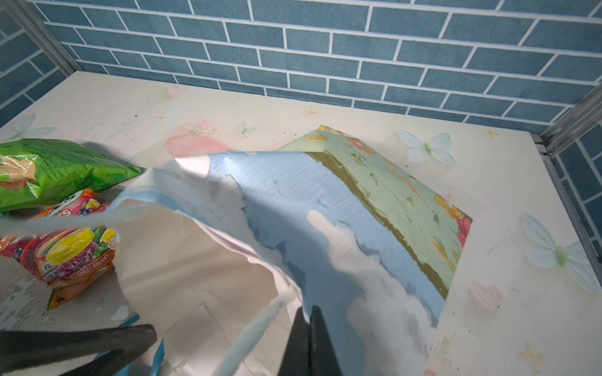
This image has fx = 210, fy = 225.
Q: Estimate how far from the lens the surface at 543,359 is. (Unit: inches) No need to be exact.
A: The surface at 543,359 sits about 10 in away.
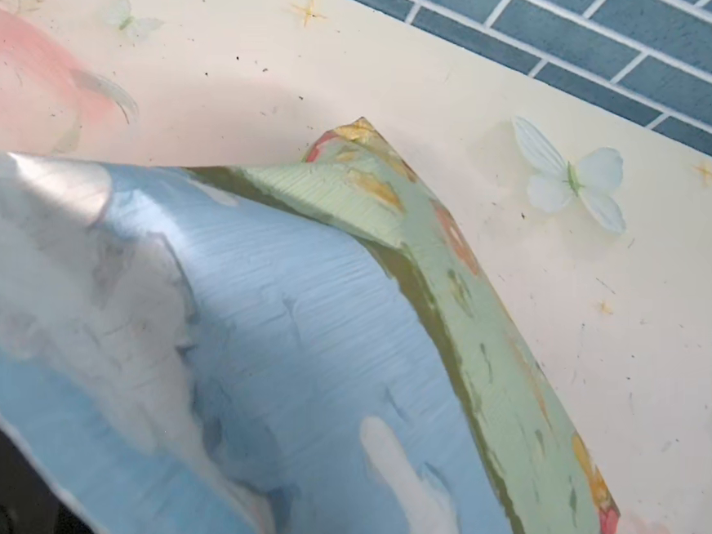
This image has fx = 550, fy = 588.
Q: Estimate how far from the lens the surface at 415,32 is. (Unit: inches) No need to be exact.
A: The surface at 415,32 sits about 19 in away.
